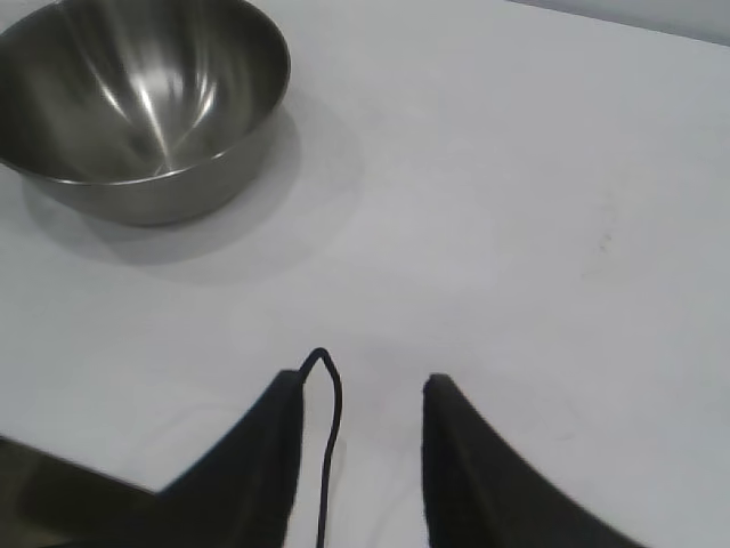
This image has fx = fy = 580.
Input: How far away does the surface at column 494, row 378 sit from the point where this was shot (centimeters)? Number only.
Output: 33.3
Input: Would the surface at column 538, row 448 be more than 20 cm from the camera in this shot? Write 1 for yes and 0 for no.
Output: 1
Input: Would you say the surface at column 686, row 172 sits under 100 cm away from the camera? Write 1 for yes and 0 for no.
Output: 1
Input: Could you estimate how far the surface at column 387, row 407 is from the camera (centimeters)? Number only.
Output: 32.2
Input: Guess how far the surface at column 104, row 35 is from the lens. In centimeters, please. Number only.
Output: 42.7
